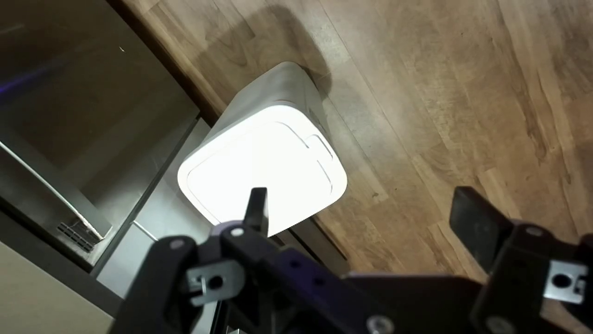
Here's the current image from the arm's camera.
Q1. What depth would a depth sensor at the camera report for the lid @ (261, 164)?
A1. ~0.82 m

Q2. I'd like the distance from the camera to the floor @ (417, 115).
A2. ~1.37 m

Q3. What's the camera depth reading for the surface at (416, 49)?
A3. ~1.24 m

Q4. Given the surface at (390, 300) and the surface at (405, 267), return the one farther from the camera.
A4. The surface at (405, 267)

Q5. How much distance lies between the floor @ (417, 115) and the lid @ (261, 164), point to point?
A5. ~0.81 m

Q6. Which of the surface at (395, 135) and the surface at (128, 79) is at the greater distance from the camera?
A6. The surface at (395, 135)

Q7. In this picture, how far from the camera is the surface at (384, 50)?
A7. ~1.24 m

